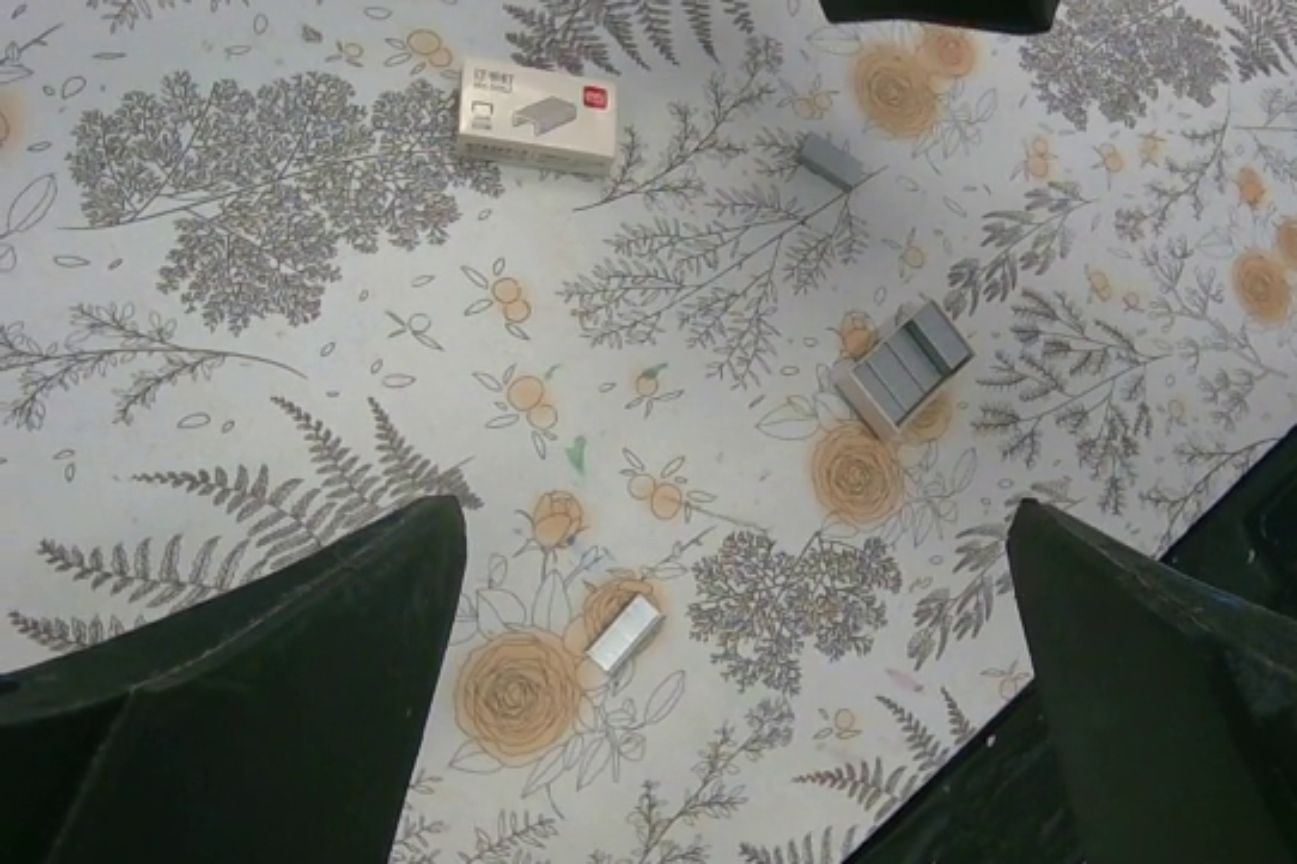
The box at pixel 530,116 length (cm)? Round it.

close to 5 centimetres

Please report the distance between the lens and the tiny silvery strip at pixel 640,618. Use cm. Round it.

It's roughly 32 centimetres from the lens.

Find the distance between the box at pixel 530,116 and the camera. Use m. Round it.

I'd say 0.33 metres.

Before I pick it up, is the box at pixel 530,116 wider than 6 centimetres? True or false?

False.

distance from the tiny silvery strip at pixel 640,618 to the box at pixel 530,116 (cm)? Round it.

Best guess: 18 centimetres.

